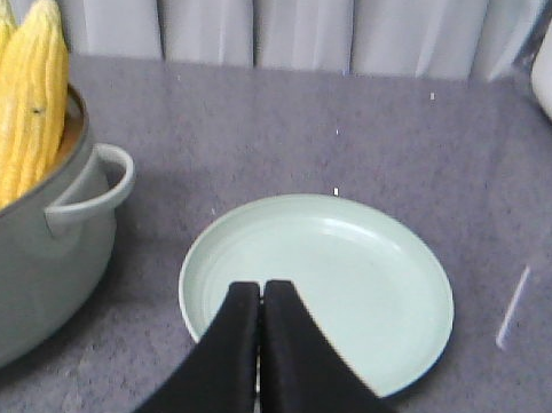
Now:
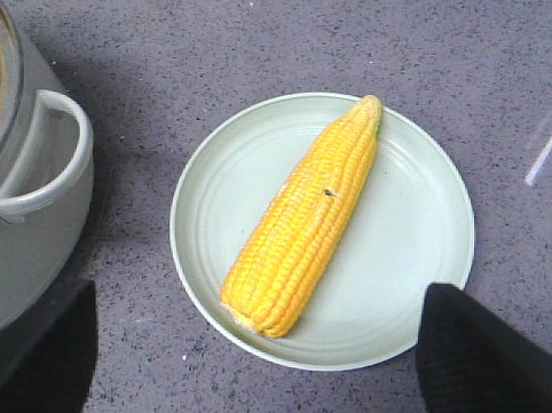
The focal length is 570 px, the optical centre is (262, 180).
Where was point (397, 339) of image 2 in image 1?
[387, 387]
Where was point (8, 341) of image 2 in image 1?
on the gripper
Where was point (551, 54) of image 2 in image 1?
[503, 191]
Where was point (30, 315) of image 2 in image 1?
on the gripper
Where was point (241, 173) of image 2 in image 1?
[244, 252]
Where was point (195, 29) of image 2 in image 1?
[208, 157]
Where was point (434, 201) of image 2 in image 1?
[414, 280]
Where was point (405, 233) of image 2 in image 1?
[391, 306]
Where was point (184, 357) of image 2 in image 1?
hidden
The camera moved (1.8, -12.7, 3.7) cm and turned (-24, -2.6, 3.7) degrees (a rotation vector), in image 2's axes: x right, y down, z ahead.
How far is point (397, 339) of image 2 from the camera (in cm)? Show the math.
Same point in image 1: (387, 387)
Lens distortion: small
Corrected for the turn = (387, 387) rotated by (24, 2.6, -3.7) degrees = (412, 132)
Disparity in y = 132 − 339 = -207 px
Pixels from centre = 132 − 180 = -48 px
Depth = (focal length × move down − pixels from centre × move ahead) / disparity = (570 × (-12.7) − (-48) × 3.7) / (-207) = (-7239 − (-177.6)) / (-207) = -7061.4 / (-207) = 34.1 cm
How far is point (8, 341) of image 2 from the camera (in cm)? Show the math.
Same point in image 1: it moves with the camera, so can't triangulate
Depth ≈ 9.0 cm
